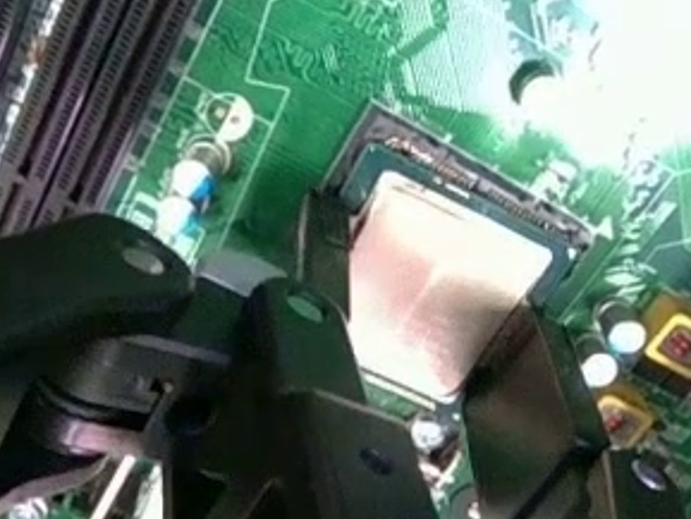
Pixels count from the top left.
The small silver-beige square cpu at pixel <438, 278> — depth? (Unit: cm)
14.9 cm
does the camera sit more than 9 cm from the spot at <424, 395>
Yes
I need to know which is nearer the camera, the spot at <333, 340> or the spot at <312, 46>.
The spot at <333, 340>
